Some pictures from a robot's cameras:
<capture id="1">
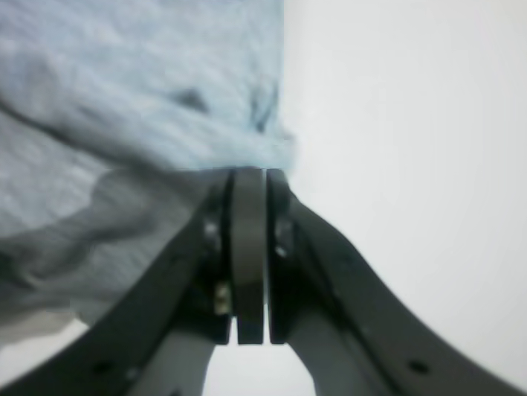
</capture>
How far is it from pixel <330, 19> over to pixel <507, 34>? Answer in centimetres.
17.5 centimeters

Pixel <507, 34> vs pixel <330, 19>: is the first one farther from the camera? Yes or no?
yes

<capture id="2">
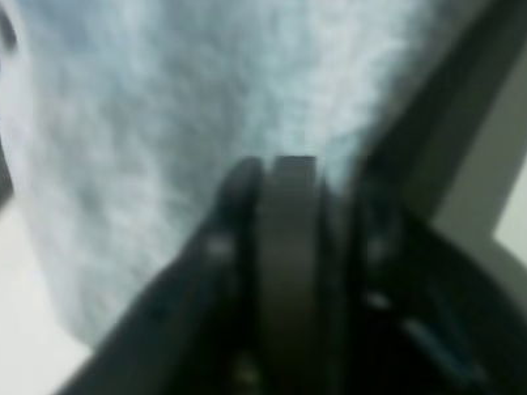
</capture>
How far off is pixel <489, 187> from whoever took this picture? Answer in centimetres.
12.8 centimeters

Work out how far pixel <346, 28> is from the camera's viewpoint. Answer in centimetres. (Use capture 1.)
25.0 centimeters

